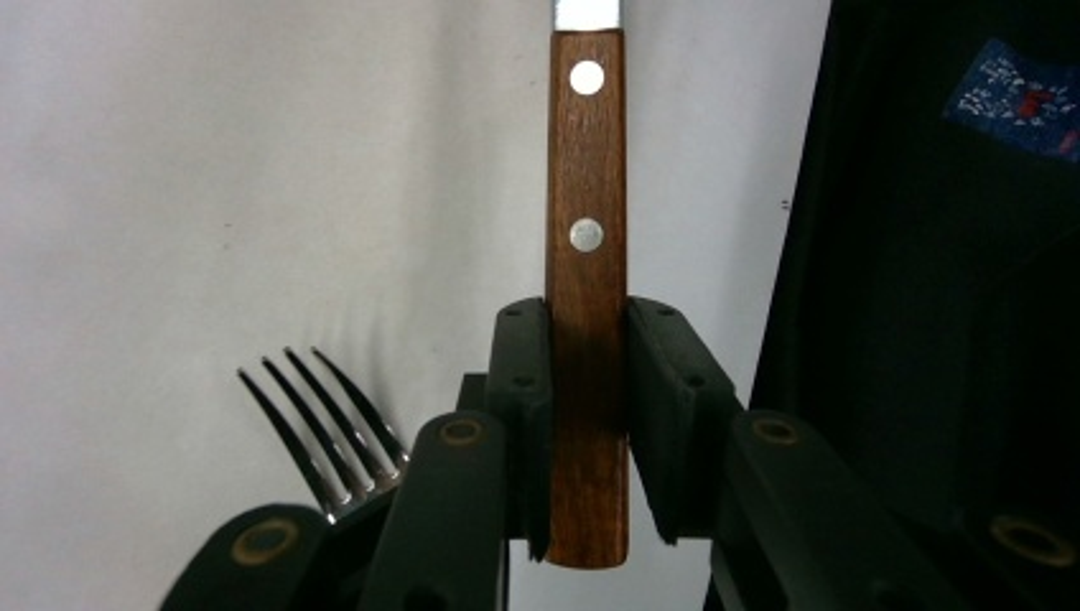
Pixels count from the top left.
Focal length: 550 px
Q: Along its longest axis, how long is the brown handle at (587, 131) in mm? Leave out the unit.
A: 85
Q: I'd like to know the width of the brown handle at (587, 131). In mm, please. Leave out the unit.
A: 12
Q: How far off is the brown handle at (587, 131) from whoever took this picture in mm? Leave out the unit.
A: 86
